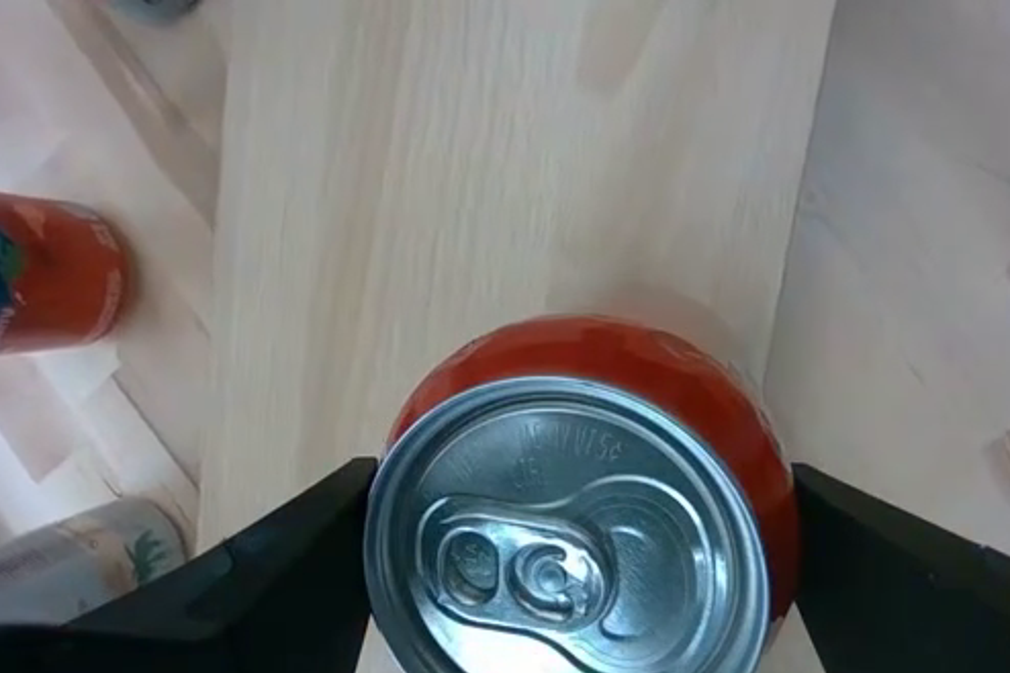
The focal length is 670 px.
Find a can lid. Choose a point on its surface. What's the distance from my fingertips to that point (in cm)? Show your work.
Where the fingertips would meet: at (582, 490), depth ≈ 11.0 cm
Can lid: at (567, 581), depth ≈ 8.5 cm
Forward = object depth - fingertip depth = 8.5 - 11.0 = -2.5 cm
Right of the fingertips ≈ -0.4 cm
Down from the fingertips ≈ 0.7 cm
Distance = √(forward² + right² + down²) = √((-2.5)² + (-0.4)² + 0.7²) = 2.6 cm
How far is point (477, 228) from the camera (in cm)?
21.7
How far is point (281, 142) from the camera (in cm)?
22.9
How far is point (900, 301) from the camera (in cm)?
23.2
